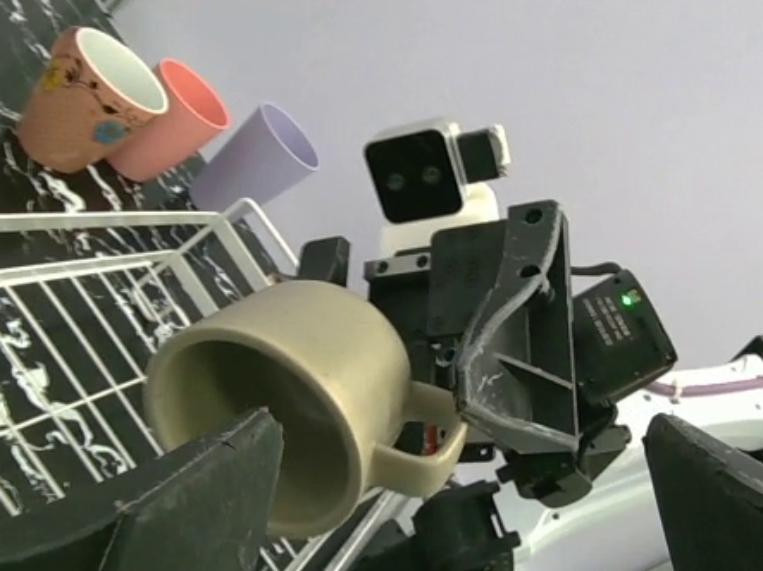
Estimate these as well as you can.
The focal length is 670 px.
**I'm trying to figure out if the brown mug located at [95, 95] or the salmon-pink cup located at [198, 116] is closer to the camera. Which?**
The brown mug is the nearer one.

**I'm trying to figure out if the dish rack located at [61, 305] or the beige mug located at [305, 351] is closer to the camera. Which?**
The beige mug is the nearer one.

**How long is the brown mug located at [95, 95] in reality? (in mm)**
I'd say 119 millimeters.

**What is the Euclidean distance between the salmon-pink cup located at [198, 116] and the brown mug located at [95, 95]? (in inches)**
They're about 4.0 inches apart.

